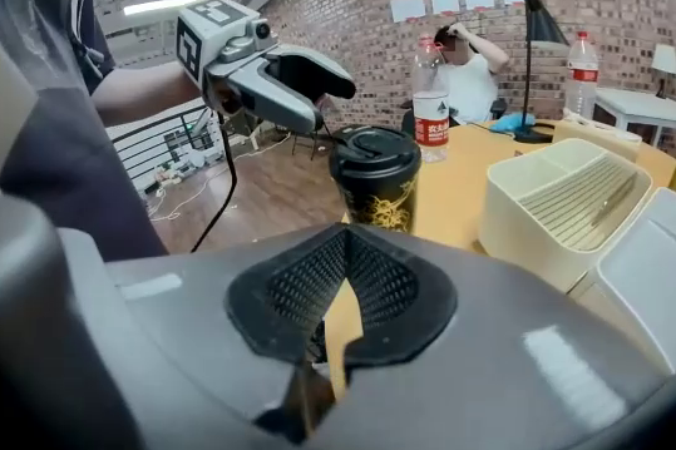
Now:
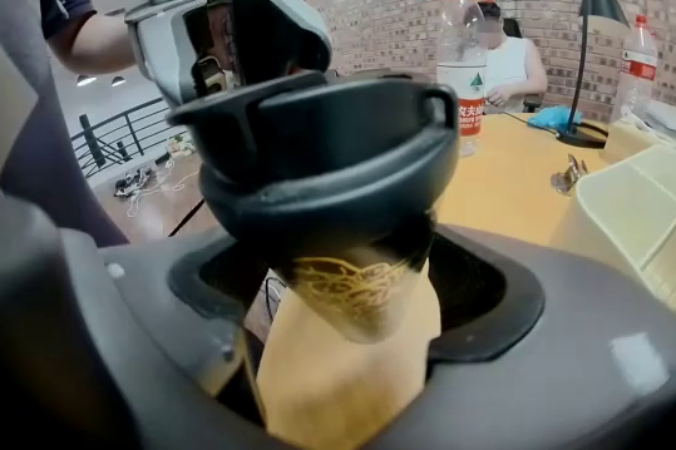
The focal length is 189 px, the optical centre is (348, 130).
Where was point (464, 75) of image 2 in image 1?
[432, 104]
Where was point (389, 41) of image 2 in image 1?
[368, 63]
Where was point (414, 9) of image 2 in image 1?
[389, 32]
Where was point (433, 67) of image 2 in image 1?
[410, 84]
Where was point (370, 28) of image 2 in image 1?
[350, 51]
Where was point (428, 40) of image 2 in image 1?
[404, 60]
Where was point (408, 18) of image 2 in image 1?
[384, 41]
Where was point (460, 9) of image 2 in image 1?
[427, 55]
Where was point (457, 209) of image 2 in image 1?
[435, 197]
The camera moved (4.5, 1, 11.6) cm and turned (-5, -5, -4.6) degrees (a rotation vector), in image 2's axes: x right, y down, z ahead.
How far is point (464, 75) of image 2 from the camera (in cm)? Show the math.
In image 1: (432, 104)
Lens distortion: too large to triangulate
Depth ≈ 27.5 cm
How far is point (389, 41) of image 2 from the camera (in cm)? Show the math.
In image 1: (368, 63)
Lens distortion: small
Corrected for the turn = (368, 63) rotated by (5, 5, 4.6) degrees = (392, 45)
Disparity in y = 45 - 41 = 4 px, too small to triangulate
Depth ≈ 170.2 cm
